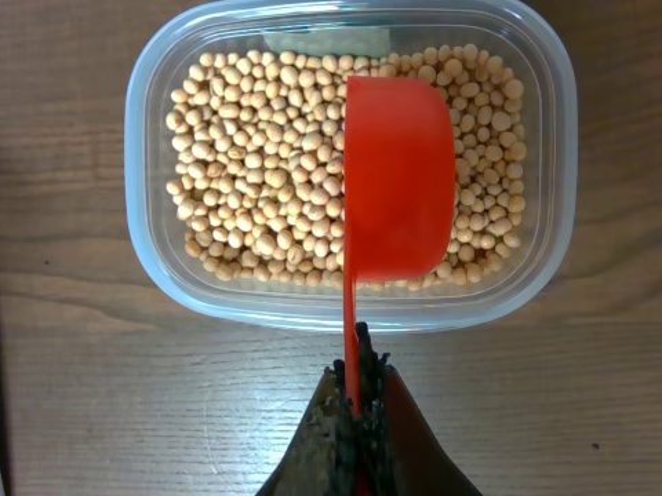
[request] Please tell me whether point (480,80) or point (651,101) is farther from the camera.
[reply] Point (651,101)
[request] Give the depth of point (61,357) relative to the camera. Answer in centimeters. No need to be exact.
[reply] Approximately 26 centimeters
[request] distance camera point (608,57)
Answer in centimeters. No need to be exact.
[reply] Approximately 20 centimeters
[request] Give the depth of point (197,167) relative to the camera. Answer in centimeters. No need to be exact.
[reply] Approximately 18 centimeters
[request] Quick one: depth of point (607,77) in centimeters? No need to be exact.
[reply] Approximately 21 centimeters
